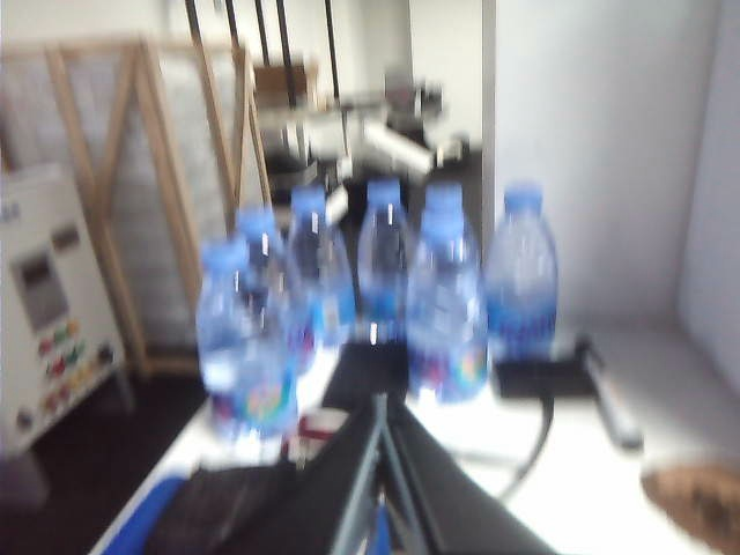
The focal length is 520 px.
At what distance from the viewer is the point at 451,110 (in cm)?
420.8

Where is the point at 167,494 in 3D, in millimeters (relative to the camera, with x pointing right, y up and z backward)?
(-143, -145, -355)

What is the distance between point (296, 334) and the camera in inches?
19.19

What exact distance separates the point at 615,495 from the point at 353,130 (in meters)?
3.601

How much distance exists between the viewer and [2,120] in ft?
5.737

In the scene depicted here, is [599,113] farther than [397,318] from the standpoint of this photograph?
No

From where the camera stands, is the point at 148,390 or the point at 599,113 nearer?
the point at 599,113

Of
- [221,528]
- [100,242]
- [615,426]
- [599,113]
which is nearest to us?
[221,528]

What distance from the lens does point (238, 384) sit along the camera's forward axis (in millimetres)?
398

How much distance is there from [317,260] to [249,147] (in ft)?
5.697

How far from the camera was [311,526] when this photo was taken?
0.056 meters

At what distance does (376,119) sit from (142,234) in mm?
2428

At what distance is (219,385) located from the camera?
404mm

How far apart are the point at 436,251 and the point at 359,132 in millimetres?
3504

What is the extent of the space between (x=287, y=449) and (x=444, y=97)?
4.106 metres

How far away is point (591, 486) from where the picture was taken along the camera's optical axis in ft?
1.176

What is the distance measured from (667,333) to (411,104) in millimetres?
3920

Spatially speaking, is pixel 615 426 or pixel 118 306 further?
pixel 118 306

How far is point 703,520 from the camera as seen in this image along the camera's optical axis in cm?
32.4

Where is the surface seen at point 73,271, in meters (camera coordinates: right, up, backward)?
(-0.883, 0.022, -1.520)

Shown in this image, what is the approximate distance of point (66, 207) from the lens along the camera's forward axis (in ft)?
4.968

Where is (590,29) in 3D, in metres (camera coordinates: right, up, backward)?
(0.172, 0.204, -0.430)

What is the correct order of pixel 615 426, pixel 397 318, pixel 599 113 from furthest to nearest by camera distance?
pixel 397 318 → pixel 599 113 → pixel 615 426
